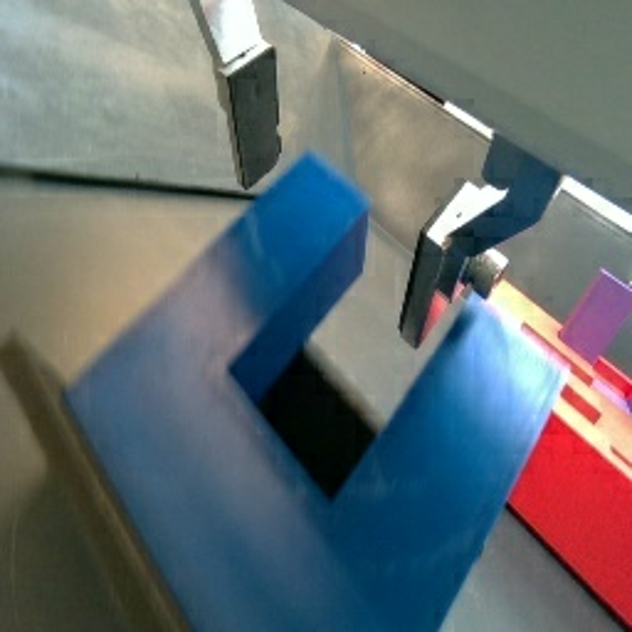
between point (x=359, y=408) and point (x=82, y=428) which is further from camera

Point (x=359, y=408)

In this picture, how far from the camera is point (x=606, y=480)?

198 millimetres

Out of point (x=58, y=332) and point (x=383, y=524), which one is the farther away?

Point (x=58, y=332)

How far is point (x=149, y=433) from where the picture was taken?

98 millimetres

Along the viewing direction, how far away is point (x=186, y=435)?

98 millimetres

